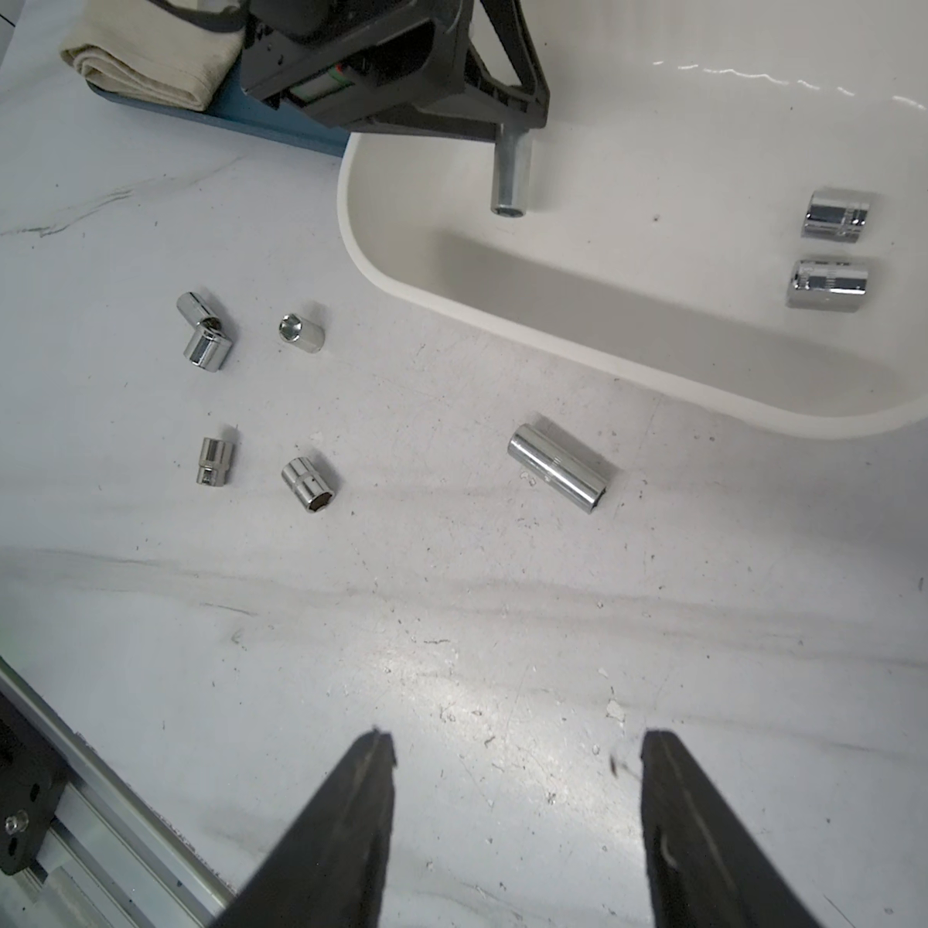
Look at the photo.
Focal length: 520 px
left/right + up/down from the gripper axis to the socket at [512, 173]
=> 6 millimetres to the left and 93 millimetres up
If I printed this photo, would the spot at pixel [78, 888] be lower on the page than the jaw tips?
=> yes
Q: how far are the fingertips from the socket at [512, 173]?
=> 231 millimetres
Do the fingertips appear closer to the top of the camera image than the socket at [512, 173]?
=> no
